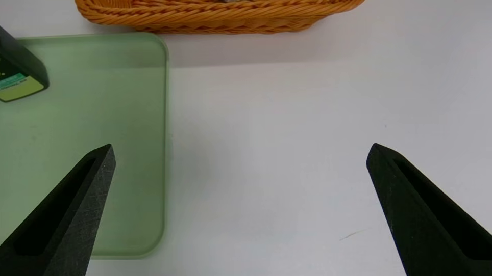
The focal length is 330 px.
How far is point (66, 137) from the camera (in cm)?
39.8
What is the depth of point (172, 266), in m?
0.364
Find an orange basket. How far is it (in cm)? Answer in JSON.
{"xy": [171, 8], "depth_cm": 32.6}
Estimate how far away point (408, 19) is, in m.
0.406
